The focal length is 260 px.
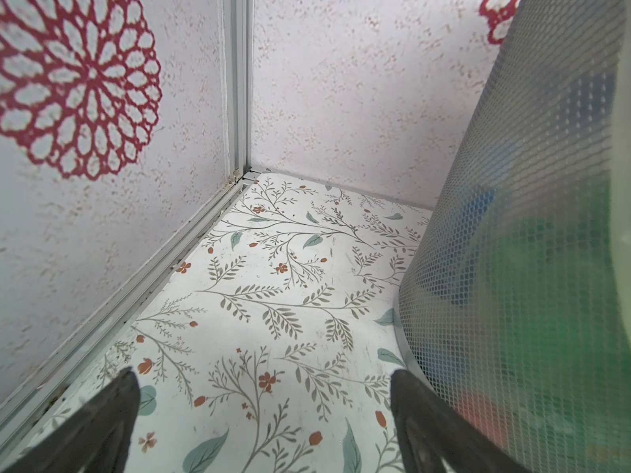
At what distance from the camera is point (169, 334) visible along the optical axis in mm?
216

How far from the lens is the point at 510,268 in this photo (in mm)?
160

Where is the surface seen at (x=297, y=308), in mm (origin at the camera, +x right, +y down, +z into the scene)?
(-21, 66, 261)

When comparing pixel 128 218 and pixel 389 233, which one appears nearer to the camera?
pixel 128 218

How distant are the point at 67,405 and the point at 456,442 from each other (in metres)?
0.244

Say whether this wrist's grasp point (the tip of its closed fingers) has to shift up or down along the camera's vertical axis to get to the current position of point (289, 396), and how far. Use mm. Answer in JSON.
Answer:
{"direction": "down", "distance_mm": 63}

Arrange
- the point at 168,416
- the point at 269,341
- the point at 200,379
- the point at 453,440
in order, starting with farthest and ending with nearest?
the point at 269,341 > the point at 200,379 > the point at 168,416 > the point at 453,440

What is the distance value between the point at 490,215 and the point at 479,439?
0.434ft

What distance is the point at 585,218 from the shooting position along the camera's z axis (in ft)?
0.422

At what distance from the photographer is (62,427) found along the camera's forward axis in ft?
0.187

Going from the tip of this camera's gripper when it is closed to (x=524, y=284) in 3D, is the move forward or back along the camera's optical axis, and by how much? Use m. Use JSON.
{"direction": "forward", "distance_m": 0.059}

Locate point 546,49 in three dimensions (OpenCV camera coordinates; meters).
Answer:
(0.108, -0.084, 0.146)

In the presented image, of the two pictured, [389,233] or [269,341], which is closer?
[269,341]

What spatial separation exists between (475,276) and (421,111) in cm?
29.8

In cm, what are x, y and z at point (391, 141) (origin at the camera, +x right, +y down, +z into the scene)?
(11.2, -13.9, 43.4)

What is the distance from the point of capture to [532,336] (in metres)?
0.152

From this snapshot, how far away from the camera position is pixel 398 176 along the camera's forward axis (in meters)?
0.461

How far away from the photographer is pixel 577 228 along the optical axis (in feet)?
0.431

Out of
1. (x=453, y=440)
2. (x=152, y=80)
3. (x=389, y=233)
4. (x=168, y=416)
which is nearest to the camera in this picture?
(x=453, y=440)

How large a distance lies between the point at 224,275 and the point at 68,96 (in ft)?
0.662

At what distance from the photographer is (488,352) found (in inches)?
6.87

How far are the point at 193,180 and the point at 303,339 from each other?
0.277 metres

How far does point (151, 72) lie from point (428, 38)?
334 mm

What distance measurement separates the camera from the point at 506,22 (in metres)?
0.335

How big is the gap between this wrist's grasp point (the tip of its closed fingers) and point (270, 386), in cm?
12.4

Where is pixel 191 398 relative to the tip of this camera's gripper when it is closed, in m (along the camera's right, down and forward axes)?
(-0.077, 0.063, 0.091)

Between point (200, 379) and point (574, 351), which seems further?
point (200, 379)
